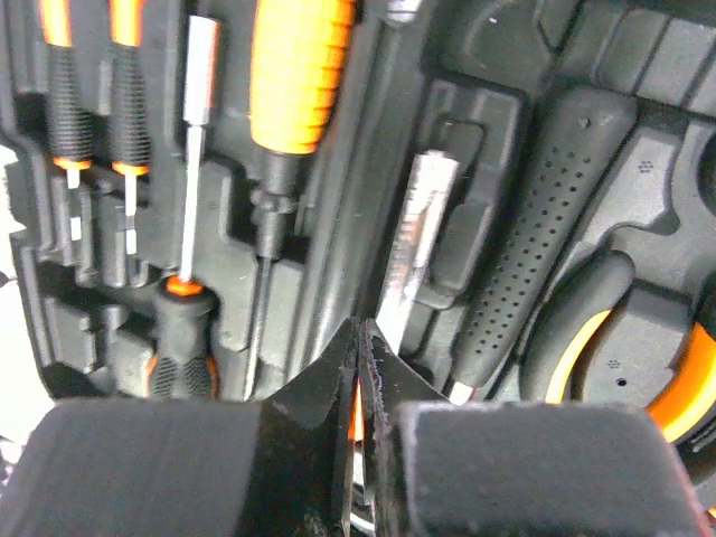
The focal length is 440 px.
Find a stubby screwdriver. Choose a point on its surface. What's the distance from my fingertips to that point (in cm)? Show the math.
Where the fingertips would meet: pixel (359, 328), depth ~ 14.9 cm
Stubby screwdriver: pixel (71, 123), depth ~ 16.8 cm
Forward = object depth - fingertip depth = 16.8 - 14.9 = 1.9 cm
Right of the fingertips ~ -11.2 cm
Down from the fingertips ~ -7.7 cm
Total distance = sqrt(forward**2 + right**2 + down**2) = sqrt(1.9**2 + (-11.2)**2 + (-7.7)**2) = 13.7 cm
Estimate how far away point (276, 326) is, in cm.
17.7
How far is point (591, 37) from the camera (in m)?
0.124
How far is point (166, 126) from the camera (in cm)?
15.5
